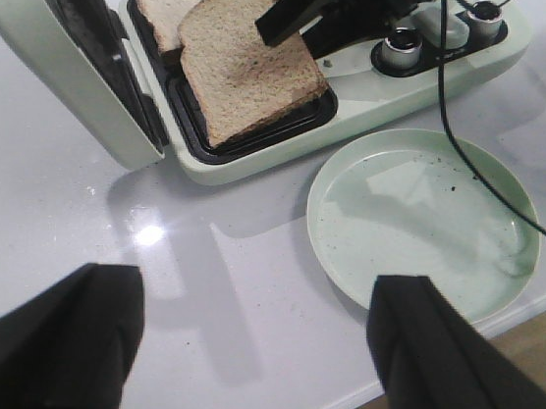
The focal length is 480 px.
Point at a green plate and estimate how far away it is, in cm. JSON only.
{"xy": [399, 207], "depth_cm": 42.1}
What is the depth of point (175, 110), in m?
0.432
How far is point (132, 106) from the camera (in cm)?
35.4
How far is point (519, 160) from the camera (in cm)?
44.3
